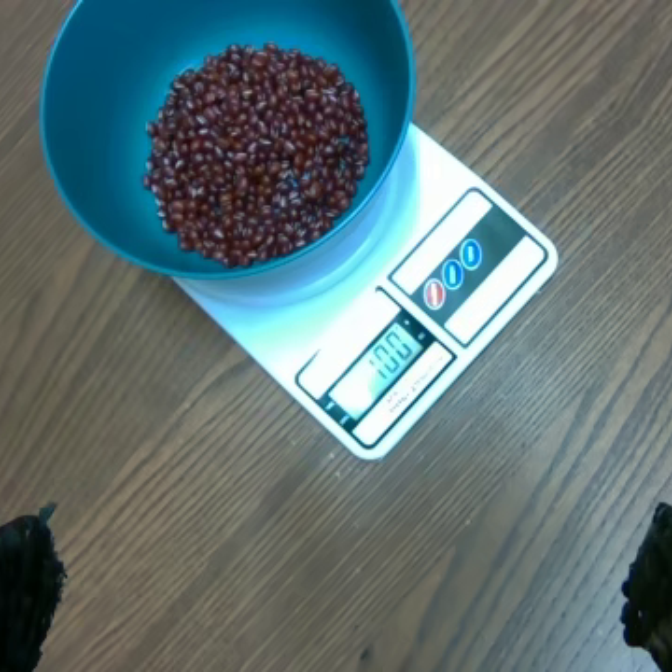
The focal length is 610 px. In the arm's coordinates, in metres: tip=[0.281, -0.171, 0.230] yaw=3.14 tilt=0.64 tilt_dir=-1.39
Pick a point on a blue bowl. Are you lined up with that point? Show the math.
Blue bowl: pixel (131, 43)
Spot straight below the gripper: (411, 475)
Error right in the picture: about -0.135 m
Error up in the picture: about 0.212 m
Picture right, in the arm's axes = (cos(yaw), sin(yaw)) = (cos(3.14), sin(3.14)) = (-1.000, 0.002)
Picture up, in the arm's axes = (-sin(yaw), cos(yaw)) = (-0.002, -1.000)
Move = error right * picture right + error up * picture up = -0.135 * (-1.000, 0.002) + 0.212 * (-0.002, -1.000) = (0.135, -0.212) m
Goal = tip + move = (0.281, -0.171) + (0.135, -0.212) = (0.416, -0.383) m
Length of the move = sqrt(0.135^2 + (-0.212)^2) = 0.251 m
Lined up (within 0.02 m)? 0.251 >= 0.02, so no
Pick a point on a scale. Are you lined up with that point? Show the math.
Scale: pixel (366, 320)
Spot straight below the gripper: (411, 475)
Error right in the picture: about -0.022 m
Error up in the picture: about 0.081 m
Picture right, in the arm's axes = (cos(yaw), sin(yaw)) = (cos(3.14), sin(3.14)) = (-1.000, 0.002)
Picture up, in the arm's axes = (-sin(yaw), cos(yaw)) = (-0.002, -1.000)
Move = error right * picture right + error up * picture up = -0.022 * (-1.000, 0.002) + 0.081 * (-0.002, -1.000) = (0.022, -0.081) m
Goal = tip + move = (0.281, -0.171) + (0.022, -0.081) = (0.303, -0.252) m
Length of the move = sqrt(0.022^2 + (-0.081)^2) = 0.084 m
Lined up (within 0.02 m)? 0.084 >= 0.02, so no
